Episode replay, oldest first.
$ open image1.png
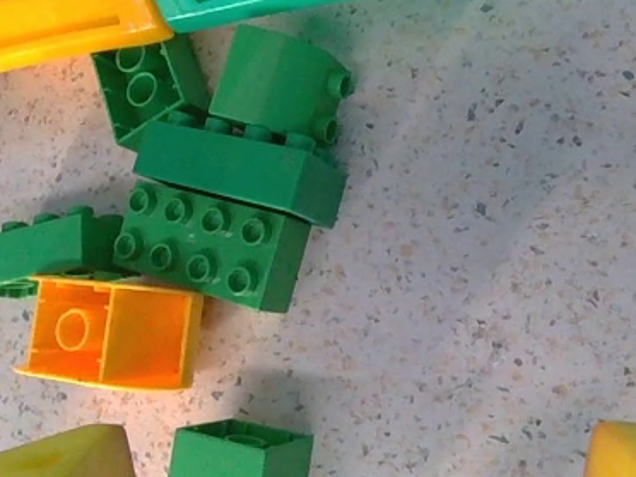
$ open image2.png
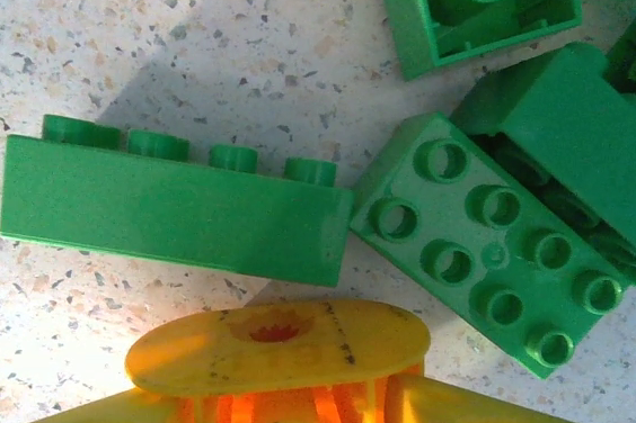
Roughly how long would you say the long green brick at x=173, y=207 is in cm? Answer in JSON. {"estimate_cm": 6.2}
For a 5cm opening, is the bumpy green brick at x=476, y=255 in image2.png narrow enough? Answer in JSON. {"estimate": true}
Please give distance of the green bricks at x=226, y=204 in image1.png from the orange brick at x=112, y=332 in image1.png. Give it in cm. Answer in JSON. {"estimate_cm": 5.4}
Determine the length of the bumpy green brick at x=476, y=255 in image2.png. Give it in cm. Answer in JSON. {"estimate_cm": 6.4}
